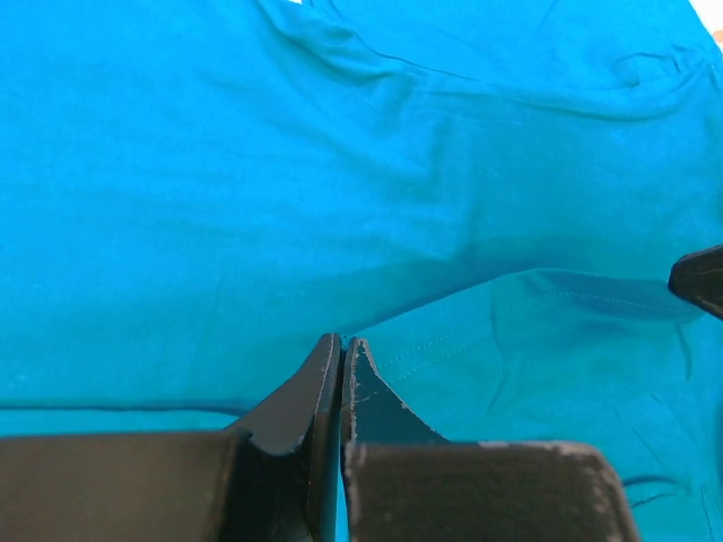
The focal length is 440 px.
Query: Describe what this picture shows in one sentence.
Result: A dark two-fingered gripper is held over bright blue cloth that lies spread out with some folds and stitched seams, while another dark tip touches the cloth at the right.
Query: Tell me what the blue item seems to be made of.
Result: Soft woven or knitted fabric
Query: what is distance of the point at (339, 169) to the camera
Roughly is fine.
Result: Approximately 8 inches.
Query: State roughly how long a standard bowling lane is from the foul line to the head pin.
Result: About 18 metres (60 feet)
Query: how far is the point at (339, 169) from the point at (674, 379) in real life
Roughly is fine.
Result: My estimate is 8 inches.
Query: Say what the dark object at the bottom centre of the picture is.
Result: It is a robot gripper with its two dark fingers close together.
